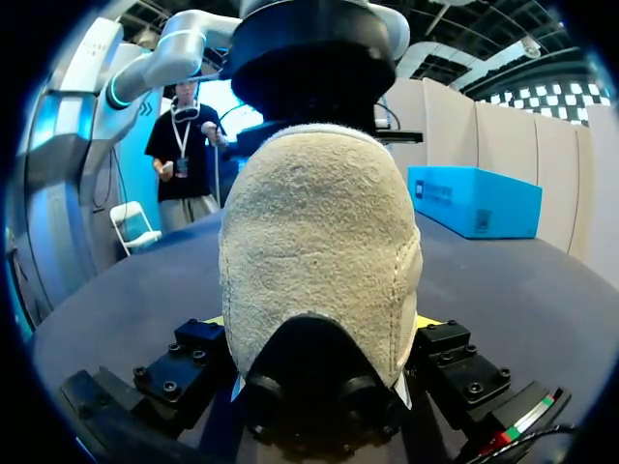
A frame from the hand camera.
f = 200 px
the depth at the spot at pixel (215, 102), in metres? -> 1.352 m.
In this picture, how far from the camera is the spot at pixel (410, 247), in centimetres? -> 6.5 cm.
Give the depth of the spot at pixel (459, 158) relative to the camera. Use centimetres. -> 159.5 cm.
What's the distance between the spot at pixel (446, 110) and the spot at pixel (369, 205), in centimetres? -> 216.8 cm.
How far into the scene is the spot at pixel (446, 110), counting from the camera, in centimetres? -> 141.5 cm.
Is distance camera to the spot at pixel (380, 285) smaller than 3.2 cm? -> No.
